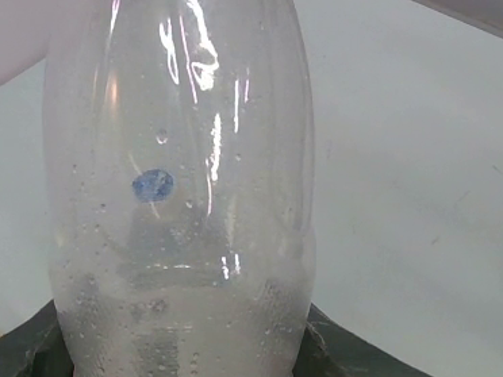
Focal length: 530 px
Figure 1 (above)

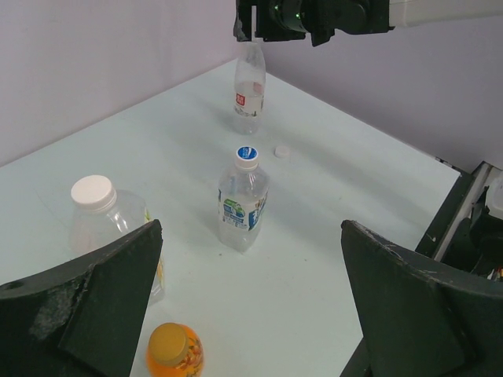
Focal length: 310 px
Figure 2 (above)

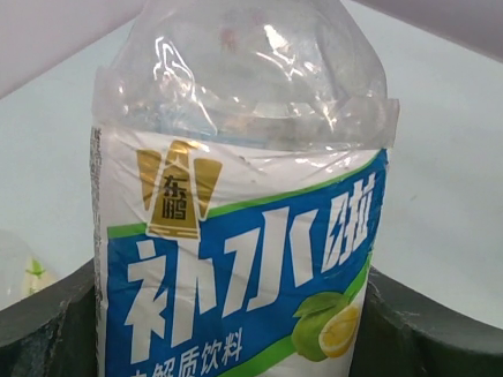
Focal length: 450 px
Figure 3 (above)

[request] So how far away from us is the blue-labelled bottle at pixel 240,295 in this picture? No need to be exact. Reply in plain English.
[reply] The range from the camera to the blue-labelled bottle at pixel 240,295 is 85 millimeters.
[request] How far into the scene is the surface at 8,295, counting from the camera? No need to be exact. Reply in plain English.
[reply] The photo places the surface at 8,295 at a depth of 283 millimeters.
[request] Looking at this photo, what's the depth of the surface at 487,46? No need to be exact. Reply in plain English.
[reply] The depth of the surface at 487,46 is 697 millimeters.
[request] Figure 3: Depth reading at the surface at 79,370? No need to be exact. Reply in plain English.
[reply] The depth of the surface at 79,370 is 93 millimeters.
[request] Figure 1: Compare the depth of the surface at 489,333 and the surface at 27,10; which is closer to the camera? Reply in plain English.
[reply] Weighing the surface at 489,333 against the surface at 27,10 for camera distance, the nearer is the surface at 489,333.
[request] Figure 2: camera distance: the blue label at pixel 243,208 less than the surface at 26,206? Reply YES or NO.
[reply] YES
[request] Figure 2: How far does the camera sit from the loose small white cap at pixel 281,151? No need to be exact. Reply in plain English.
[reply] Along the camera's viewing axis, the loose small white cap at pixel 281,151 is 693 millimeters out.
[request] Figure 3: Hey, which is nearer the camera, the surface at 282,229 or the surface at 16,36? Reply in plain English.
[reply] Looking at the surface at 282,229 and the surface at 16,36, the camera sits closer to the surface at 282,229.
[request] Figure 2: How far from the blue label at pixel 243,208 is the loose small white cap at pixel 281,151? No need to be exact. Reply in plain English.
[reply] The estimated distance from the blue label at pixel 243,208 to the loose small white cap at pixel 281,151 is 296 millimeters.
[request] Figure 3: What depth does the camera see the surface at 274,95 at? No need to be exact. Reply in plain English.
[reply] The surface at 274,95 appears at a camera distance of 87 millimeters.
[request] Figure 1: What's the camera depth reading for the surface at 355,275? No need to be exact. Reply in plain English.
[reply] The scene depth at the surface at 355,275 is 474 millimeters.
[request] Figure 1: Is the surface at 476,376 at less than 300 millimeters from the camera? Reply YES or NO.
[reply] NO
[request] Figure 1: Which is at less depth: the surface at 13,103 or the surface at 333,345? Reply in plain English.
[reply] Comparing how far the surface at 13,103 and the surface at 333,345 are from the camera, the nearer is the surface at 333,345.
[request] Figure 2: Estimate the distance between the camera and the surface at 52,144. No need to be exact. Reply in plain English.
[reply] From the lens, the surface at 52,144 is about 647 millimeters away.
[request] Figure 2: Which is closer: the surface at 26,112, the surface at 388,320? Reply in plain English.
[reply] Of the surface at 26,112 and the surface at 388,320, the shallower in depth is the surface at 388,320.
